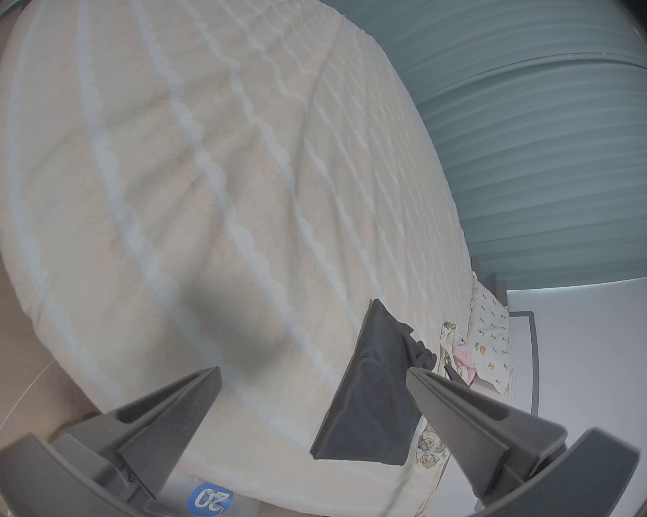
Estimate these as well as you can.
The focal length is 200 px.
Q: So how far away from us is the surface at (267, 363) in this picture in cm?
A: 16.2 cm
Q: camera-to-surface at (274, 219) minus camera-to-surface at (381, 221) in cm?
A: -16.0 cm
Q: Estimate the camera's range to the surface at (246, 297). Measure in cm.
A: 16.0 cm
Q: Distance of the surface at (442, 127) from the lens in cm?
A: 114.7 cm
